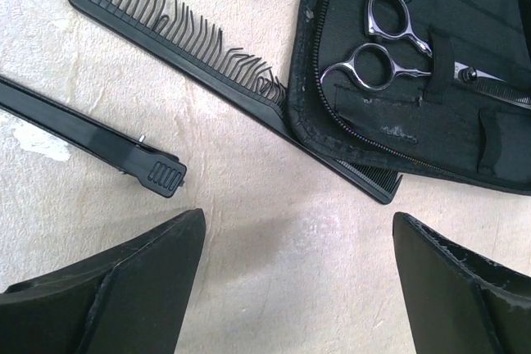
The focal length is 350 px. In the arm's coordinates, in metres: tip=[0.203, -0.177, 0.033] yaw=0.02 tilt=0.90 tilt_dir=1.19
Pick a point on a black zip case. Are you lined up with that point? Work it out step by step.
Black zip case: at (509, 18)
Going straight down, the gripper lands at: (276, 209)
Error right in the picture ≈ 0.153 m
Error up in the picture ≈ 0.114 m
Picture right, in the arm's axes = (cos(yaw), sin(yaw)) = (cos(0.02), sin(0.02)) = (1.000, 0.020)
Picture up, in the arm's axes = (-sin(yaw), cos(yaw)) = (-0.020, 1.000)
Move = error right × picture right + error up × picture up = 0.153 × (1.000, 0.020) + 0.114 × (-0.020, 1.000) = (0.151, 0.117) m
Target = tip + move = (0.203, -0.177) + (0.151, 0.117) = (0.354, -0.060) m
Distance to move = √(0.151² + 0.117²) = 0.191 m
Lined up (within 0.02 m)? 0.191 ≥ 0.02, so no
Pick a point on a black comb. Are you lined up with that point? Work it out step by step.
Black comb: at (123, 0)
Going straight down, the gripper lands at: (276, 209)
Error right in the picture ≈ -0.065 m
Error up in the picture ≈ 0.086 m
Picture right, in the arm's axes = (cos(yaw), sin(yaw)) = (cos(0.02), sin(0.02)) = (1.000, 0.020)
Picture up, in the arm's axes = (-sin(yaw), cos(yaw)) = (-0.020, 1.000)
Move = error right × picture right + error up × picture up = -0.065 × (1.000, 0.020) + 0.086 × (-0.020, 1.000) = (-0.067, 0.085) m
Target = tip + move = (0.203, -0.177) + (-0.067, 0.085) = (0.136, -0.092) m
Distance to move = √((-0.067)² + 0.085²) = 0.108 m
Lined up (within 0.02 m)? 0.108 ≥ 0.02, so no
